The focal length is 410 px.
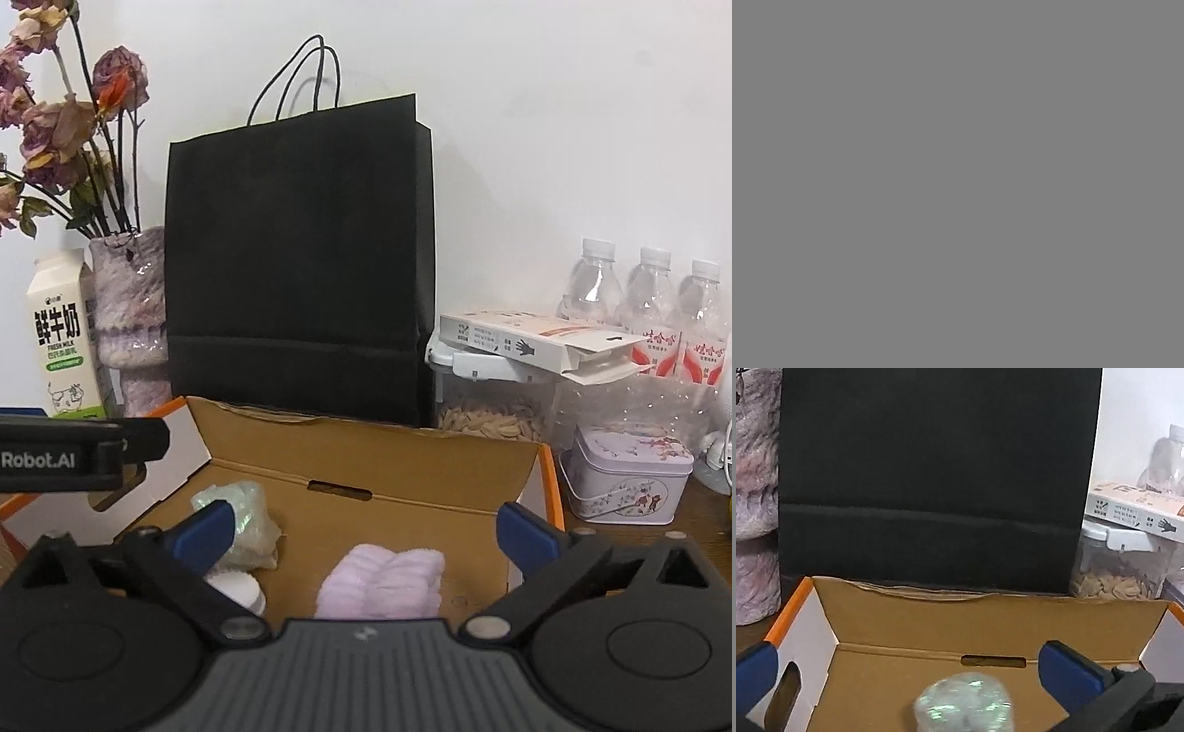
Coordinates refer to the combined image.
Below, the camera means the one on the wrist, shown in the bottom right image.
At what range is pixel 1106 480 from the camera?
44.8cm

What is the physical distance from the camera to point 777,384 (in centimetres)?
29.2

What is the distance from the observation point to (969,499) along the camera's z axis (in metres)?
0.323

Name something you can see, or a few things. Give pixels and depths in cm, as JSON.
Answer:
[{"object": "open cardboard box", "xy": [966, 612], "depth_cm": 33.5}, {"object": "black paper bag", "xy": [939, 426], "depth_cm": 30.1}]

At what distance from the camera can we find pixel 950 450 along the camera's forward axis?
309mm

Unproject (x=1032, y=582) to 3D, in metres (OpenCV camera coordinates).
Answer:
(0.063, 0.027, 0.349)

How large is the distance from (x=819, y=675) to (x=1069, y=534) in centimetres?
23.2

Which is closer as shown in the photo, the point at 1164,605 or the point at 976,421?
the point at 976,421

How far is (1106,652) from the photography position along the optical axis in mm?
360

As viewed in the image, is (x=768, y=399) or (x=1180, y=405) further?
(x=1180, y=405)

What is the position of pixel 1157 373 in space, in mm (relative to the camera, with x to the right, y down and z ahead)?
(236, -201, 404)

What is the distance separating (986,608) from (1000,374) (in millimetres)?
185

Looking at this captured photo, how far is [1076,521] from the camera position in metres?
0.332

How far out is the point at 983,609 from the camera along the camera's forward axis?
334 mm

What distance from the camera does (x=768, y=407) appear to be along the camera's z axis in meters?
0.294

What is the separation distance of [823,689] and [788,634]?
6.5cm

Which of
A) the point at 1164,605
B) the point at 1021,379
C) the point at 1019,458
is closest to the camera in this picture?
the point at 1021,379

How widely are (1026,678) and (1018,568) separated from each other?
0.095 meters
